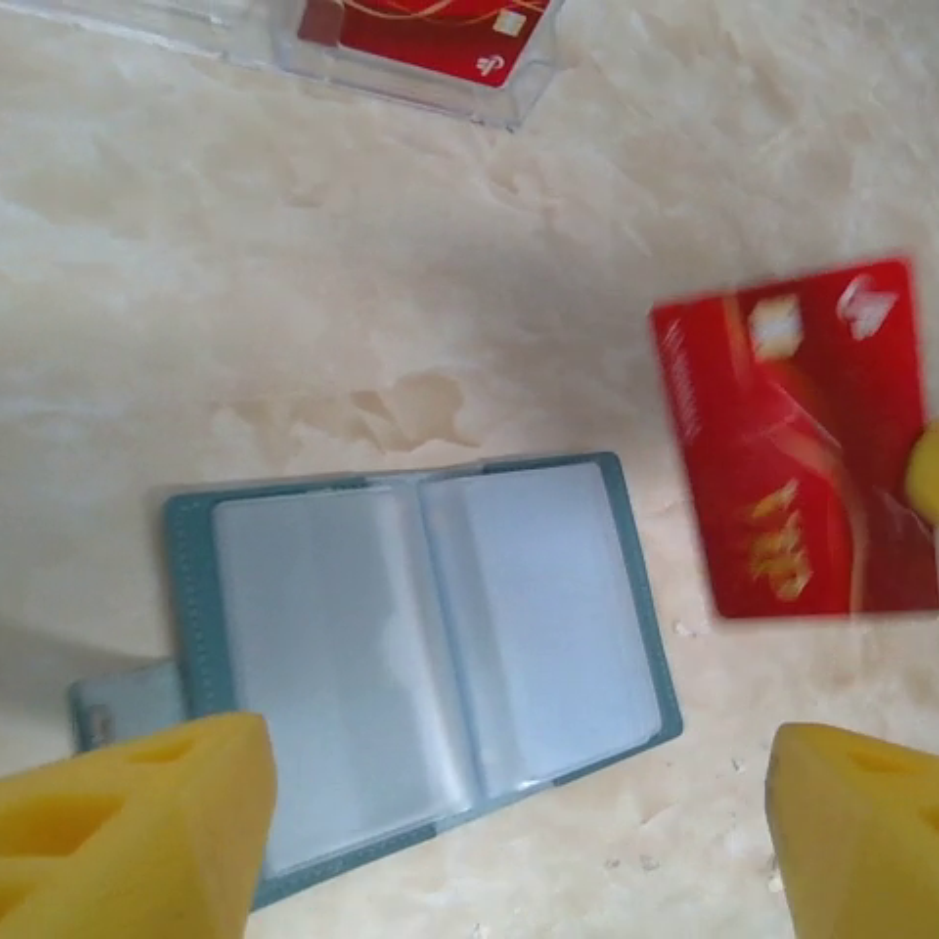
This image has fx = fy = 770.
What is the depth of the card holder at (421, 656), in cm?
23.3
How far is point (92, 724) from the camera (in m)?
0.174
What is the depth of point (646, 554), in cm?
28.8
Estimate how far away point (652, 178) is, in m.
0.351
